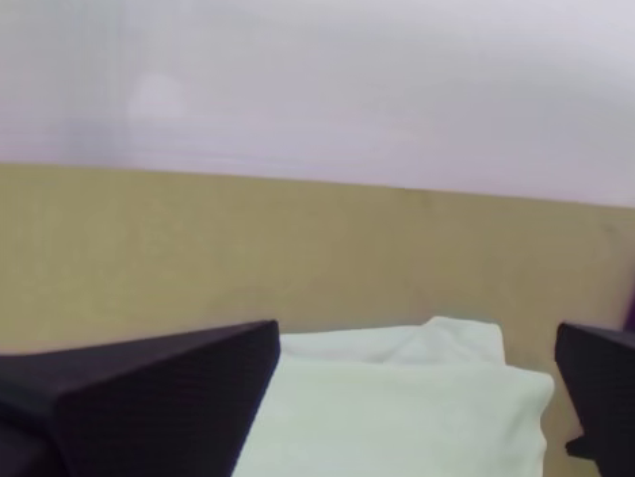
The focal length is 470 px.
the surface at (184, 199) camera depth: 16.7 in
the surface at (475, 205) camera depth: 20.3 in
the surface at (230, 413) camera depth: 3.5 in
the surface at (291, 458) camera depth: 13.2 in
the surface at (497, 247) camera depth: 19.5 in
